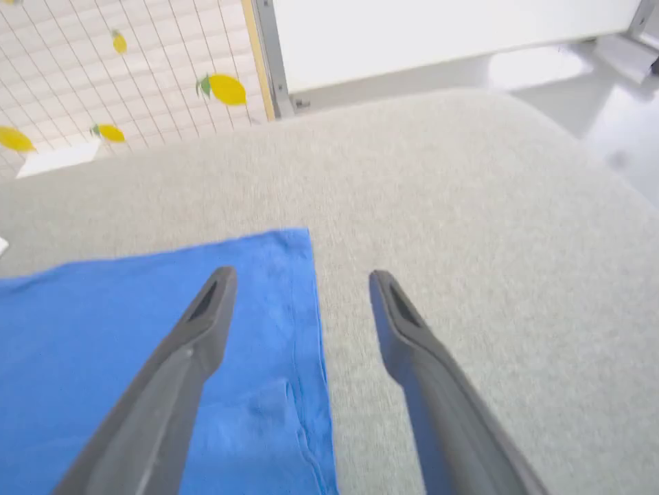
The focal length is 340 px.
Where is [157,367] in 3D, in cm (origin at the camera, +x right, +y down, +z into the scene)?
(-3.6, 2.5, 6.7)

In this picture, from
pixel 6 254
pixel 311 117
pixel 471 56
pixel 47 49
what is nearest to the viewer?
pixel 6 254

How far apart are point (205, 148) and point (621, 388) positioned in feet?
1.371

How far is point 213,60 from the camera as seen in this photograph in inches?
30.75

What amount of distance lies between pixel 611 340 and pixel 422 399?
0.222 metres

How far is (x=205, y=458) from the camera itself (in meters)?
0.184

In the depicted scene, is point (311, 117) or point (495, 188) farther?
point (311, 117)

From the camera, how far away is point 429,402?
0.228ft

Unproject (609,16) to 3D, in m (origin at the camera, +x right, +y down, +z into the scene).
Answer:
(0.879, -0.722, 1.110)

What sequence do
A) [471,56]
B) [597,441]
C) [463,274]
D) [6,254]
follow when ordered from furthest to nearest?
[471,56]
[6,254]
[463,274]
[597,441]

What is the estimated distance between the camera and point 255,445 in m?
0.188

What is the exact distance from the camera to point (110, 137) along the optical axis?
858mm

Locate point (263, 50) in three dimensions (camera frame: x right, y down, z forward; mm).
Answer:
(-161, -484, 815)

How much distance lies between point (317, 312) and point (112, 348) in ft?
0.483

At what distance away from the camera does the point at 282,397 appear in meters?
0.202

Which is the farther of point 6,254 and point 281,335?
point 6,254

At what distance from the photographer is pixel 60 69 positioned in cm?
70.6

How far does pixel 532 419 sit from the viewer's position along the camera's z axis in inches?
7.87

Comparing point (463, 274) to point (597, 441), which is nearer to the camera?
point (597, 441)

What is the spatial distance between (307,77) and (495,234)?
924 mm

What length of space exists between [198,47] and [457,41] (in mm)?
769

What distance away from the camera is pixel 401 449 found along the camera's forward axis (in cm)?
18.9

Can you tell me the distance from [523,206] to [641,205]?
9.7cm
